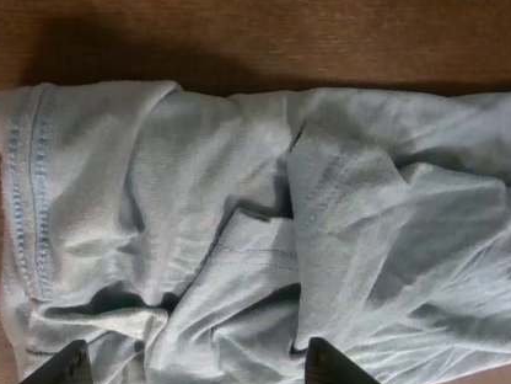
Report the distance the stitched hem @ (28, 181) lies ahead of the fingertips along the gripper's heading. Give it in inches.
1.6 in
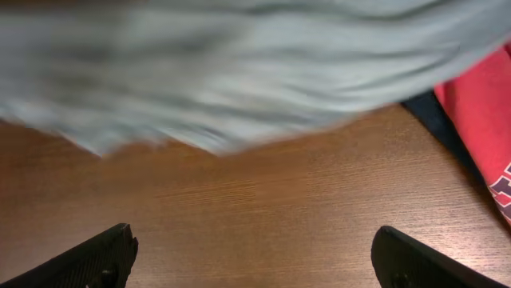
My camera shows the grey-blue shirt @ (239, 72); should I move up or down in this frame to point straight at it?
up
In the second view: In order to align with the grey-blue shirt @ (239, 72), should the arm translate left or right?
left
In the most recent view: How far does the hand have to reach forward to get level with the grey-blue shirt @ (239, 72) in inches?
9.3 in
